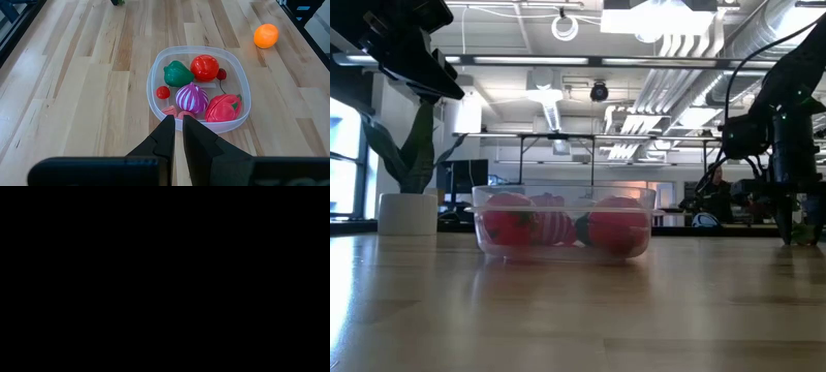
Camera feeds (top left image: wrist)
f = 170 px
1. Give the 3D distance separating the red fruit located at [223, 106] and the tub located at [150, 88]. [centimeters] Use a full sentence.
The straight-line distance between the red fruit located at [223, 106] and the tub located at [150, 88] is 14.6 centimetres.
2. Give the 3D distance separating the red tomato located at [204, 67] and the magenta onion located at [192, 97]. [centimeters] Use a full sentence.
The straight-line distance between the red tomato located at [204, 67] and the magenta onion located at [192, 97] is 6.8 centimetres.
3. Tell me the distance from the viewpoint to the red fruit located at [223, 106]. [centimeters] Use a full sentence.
Measured from the camera, the red fruit located at [223, 106] is 26.7 centimetres away.
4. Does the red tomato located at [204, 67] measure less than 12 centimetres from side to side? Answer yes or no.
Yes
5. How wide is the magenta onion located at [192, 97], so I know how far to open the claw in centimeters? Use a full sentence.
Measured across, the magenta onion located at [192, 97] comes to 5.6 centimetres.
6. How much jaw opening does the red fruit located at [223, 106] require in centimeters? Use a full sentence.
Side to side, the width of the red fruit located at [223, 106] is about 5.4 centimetres.
